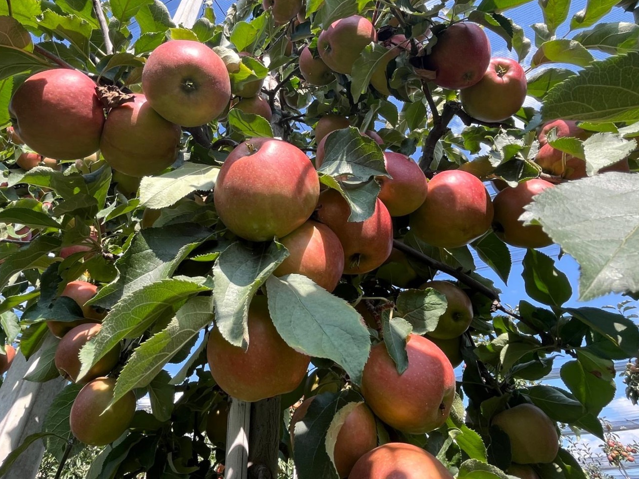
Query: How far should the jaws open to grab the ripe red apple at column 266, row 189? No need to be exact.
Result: Around 8 centimetres across.
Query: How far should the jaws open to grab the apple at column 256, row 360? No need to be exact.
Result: Around 8 centimetres across.
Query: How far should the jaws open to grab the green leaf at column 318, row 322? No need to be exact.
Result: Around 4 centimetres across.
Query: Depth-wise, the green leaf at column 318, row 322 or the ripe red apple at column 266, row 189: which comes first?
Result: The green leaf is nearer the lens.
